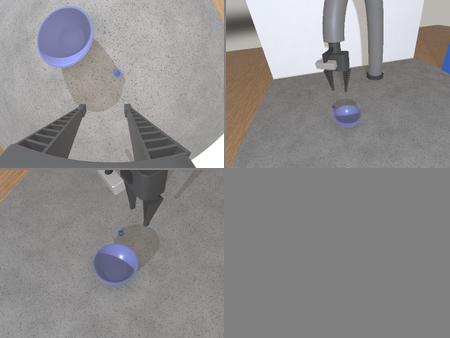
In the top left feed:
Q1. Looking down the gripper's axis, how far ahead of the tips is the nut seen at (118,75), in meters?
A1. I'd say 0.054 m.

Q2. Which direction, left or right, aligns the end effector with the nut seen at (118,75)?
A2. I'm going with right.

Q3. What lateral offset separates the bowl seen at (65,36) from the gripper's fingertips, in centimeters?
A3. From here, 7.4 cm to the left.

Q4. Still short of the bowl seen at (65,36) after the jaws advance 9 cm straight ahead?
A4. Nope

